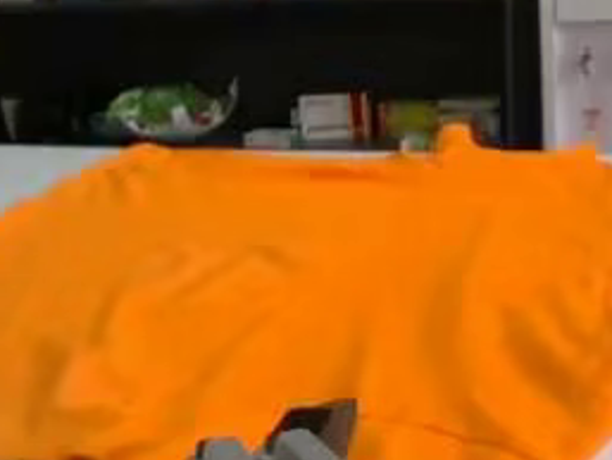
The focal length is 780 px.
Now find how far the point at (163, 1) is from the shirt at (248, 303). (in meters)
1.659 m
Can you tell how far the point at (456, 327) is from the camera, in meters?
0.420 m
Out of the shirt at (248, 303) and the point at (241, 413), which is closer in?
the point at (241, 413)
Given 1 m, is the point at (163, 1) nearer the camera than that? True or false?
false
In this picture, how far from the camera is the point at (606, 13), in meters?
1.434 m
camera to the point at (301, 232) distance pls
(in meters)
0.590 m
